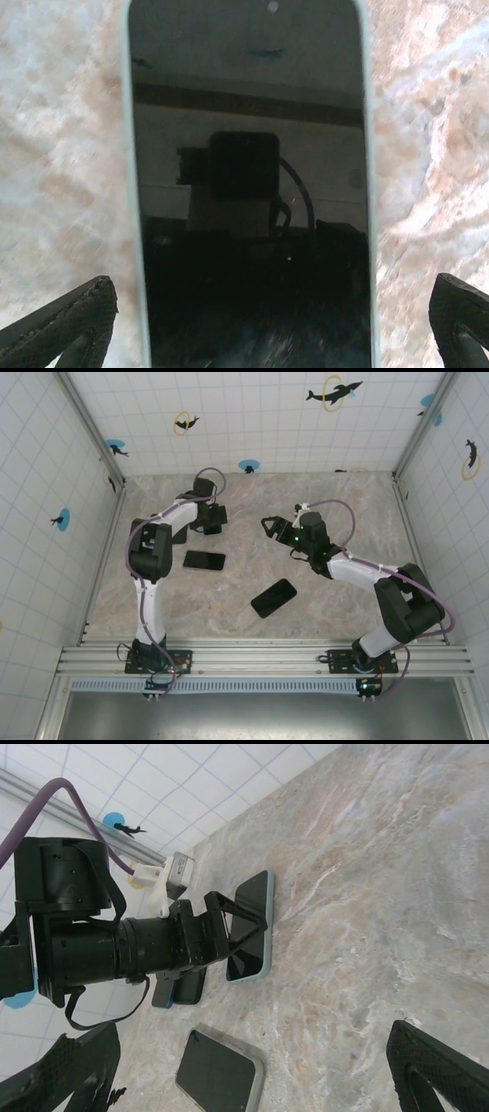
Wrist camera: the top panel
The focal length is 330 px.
Before grasping the phone @ [248, 186], what lateral and vertical alignment move is needed? (in centimeters) Just the number. Count right and down as positive.
=> [-0.7, -2.6]
If the hand keeps moving straight where it points, how far until the fingertips are level with the phone @ [248, 186]? (in centimeters) Just the number.
=> 1.7
